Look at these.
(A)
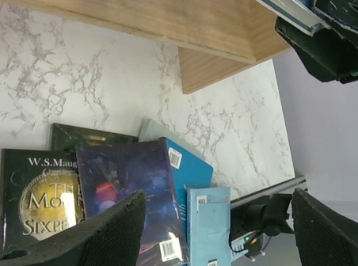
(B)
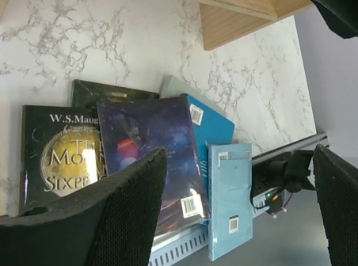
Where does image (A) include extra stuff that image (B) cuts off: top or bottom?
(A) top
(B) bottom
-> A
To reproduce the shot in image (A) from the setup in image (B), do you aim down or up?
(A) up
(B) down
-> A
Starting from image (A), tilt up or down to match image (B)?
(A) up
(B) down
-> B
